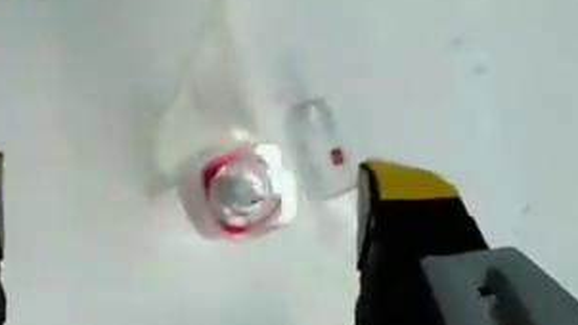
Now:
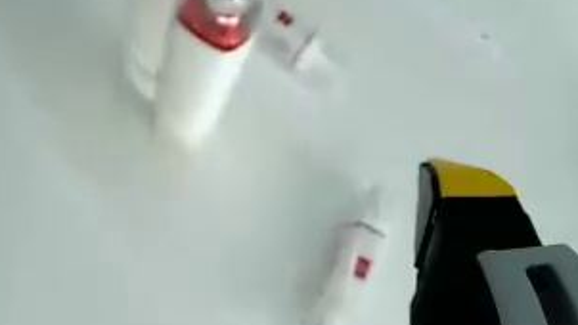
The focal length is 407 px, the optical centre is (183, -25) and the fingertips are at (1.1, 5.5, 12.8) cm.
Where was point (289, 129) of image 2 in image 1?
[268, 256]
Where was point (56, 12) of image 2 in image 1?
[126, 44]
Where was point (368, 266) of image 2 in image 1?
out of view
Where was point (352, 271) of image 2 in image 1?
out of view
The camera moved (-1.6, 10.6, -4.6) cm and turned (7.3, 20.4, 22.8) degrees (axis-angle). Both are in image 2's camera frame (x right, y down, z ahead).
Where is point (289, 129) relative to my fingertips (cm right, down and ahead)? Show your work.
Same point in image 1: (268, 256)
Lens distortion: too large to triangulate
Depth ≈ 29.9 cm
Right of the camera ≈ 8.5 cm
Down from the camera ≈ 12.2 cm
From the fingertips = (right, down, depth) - fingertips = (8.5, 12.2, 29.9) - (1.1, 5.5, 12.8) = (7.4, 6.7, 17.1) cm
Between the fingers? no
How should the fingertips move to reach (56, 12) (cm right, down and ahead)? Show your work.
Same point in image 1: (126, 44)
Lens distortion: small
Without the rotation = (126, 44) rotated by (-7.3, -20.4, -22.8) degrees = (12, 160)
Disparity in y = 160 - 12 = 148 px
Pixels from centre = 160 - (-25) = 185 px
Depth = (focal length · move down - pixels from centre · move ahead) / disparity = (407 · 10.6 - 185 · (-4.6)) / 148 = (4314.2 - (-851)) / 148 = 5165.2 / 148 = 34.9 cm
Right of the camera ≈ -11.3 cm
Down from the camera ≈ 3.3 cm
From the fingertips = (right, down, depth) - fingertips = (-11.3, 3.3, 34.9) - (1.1, 5.5, 12.8) = (-12.4, -2.2, 22.1) cm
Between the fingers? no
